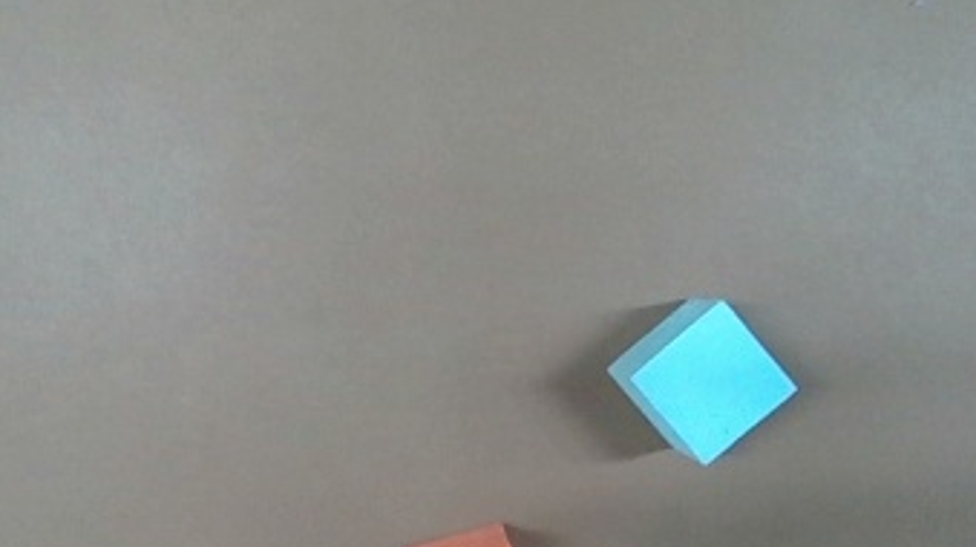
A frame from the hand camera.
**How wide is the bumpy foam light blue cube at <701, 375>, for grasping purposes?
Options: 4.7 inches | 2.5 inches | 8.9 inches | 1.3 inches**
2.5 inches

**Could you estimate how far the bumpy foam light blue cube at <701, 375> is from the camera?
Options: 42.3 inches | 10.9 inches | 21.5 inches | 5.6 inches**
21.5 inches

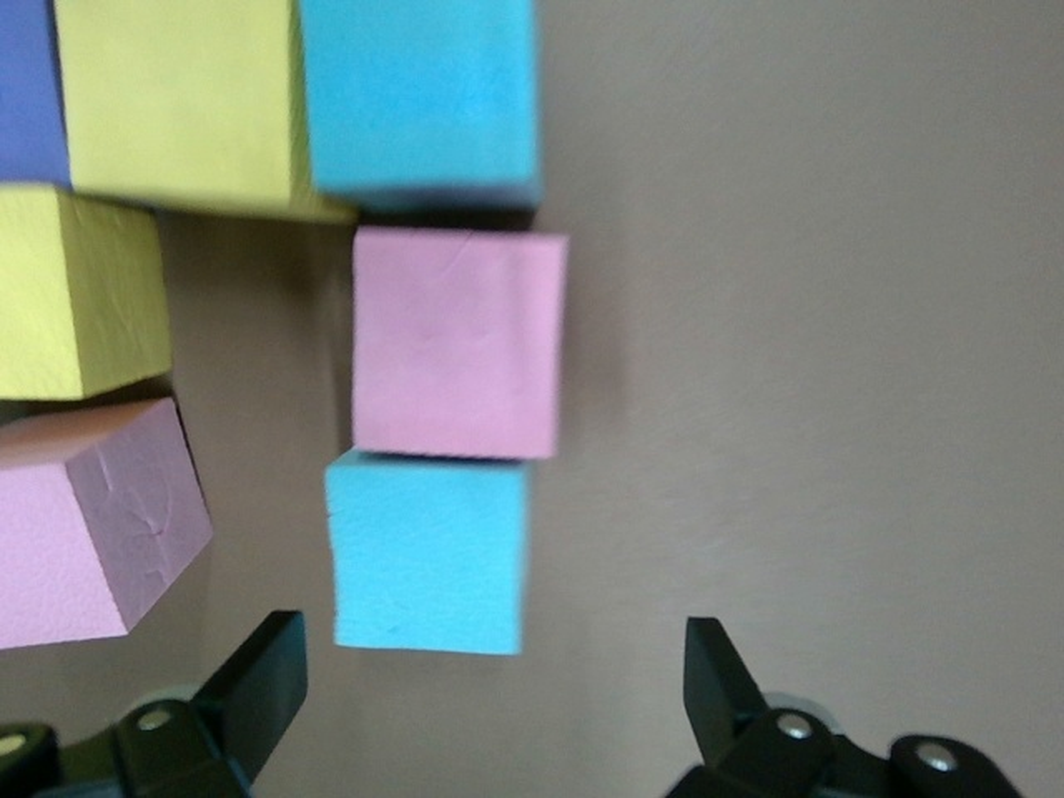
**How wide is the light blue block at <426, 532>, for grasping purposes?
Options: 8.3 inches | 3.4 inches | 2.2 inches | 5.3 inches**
2.2 inches

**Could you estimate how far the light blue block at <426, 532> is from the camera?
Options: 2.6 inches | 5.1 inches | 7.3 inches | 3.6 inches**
7.3 inches

